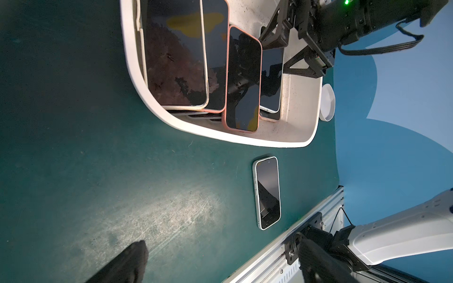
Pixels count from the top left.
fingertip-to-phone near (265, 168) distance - 26.9 cm
